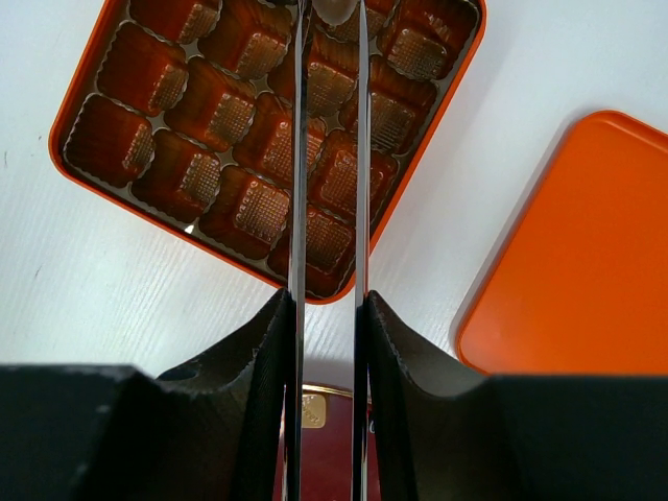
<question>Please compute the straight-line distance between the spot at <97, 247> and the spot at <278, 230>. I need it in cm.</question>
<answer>12.9 centimetres</answer>
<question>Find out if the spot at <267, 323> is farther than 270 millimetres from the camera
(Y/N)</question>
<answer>N</answer>
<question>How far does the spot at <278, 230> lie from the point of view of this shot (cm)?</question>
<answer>26.5 centimetres</answer>
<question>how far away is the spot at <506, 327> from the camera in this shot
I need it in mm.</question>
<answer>266 millimetres</answer>
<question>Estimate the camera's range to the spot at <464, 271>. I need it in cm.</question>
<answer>26.7 centimetres</answer>
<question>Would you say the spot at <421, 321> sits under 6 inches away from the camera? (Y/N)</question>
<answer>N</answer>
